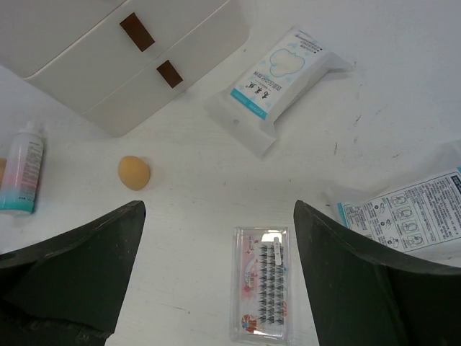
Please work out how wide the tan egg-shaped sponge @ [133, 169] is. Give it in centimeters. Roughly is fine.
4 cm, roughly.
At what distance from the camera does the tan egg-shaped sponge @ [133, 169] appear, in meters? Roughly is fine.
I'd say 0.37 m.
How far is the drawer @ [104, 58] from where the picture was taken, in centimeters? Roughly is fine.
33 cm or so.
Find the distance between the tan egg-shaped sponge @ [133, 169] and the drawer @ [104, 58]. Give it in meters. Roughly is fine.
Looks like 0.14 m.
